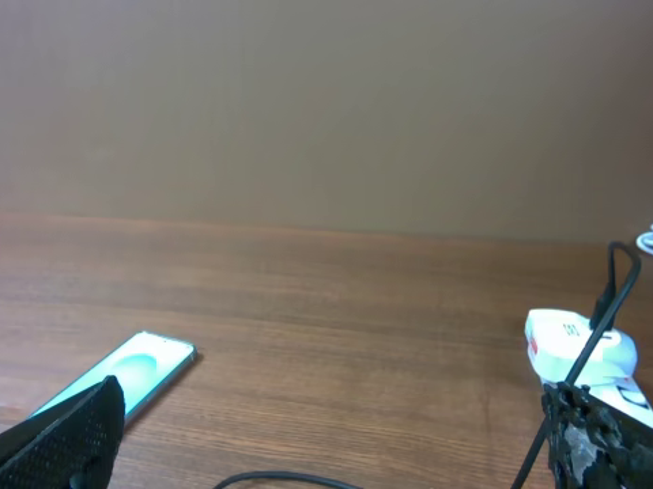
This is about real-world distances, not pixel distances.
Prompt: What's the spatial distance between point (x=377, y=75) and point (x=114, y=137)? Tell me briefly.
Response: Around 39 centimeters.

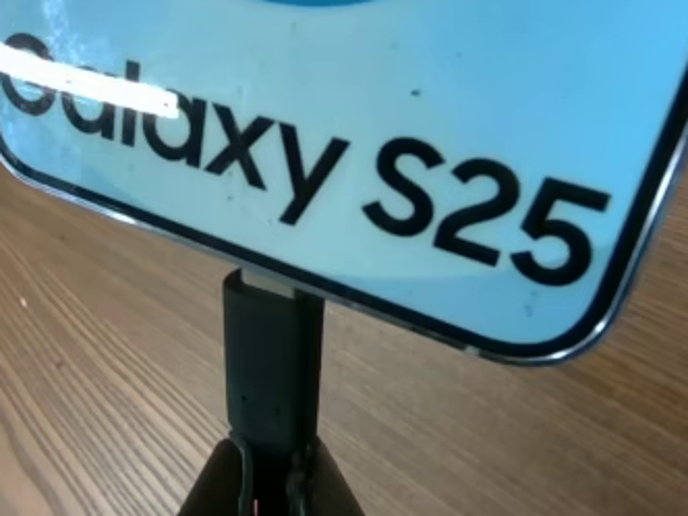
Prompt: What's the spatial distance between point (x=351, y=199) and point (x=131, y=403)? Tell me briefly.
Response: Around 38 centimeters.

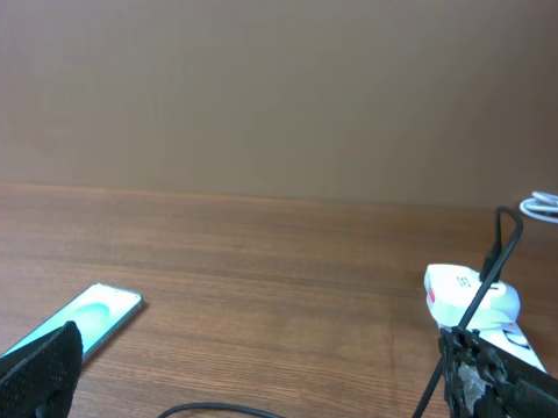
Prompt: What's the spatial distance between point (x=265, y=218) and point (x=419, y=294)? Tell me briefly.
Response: Around 24 centimeters.

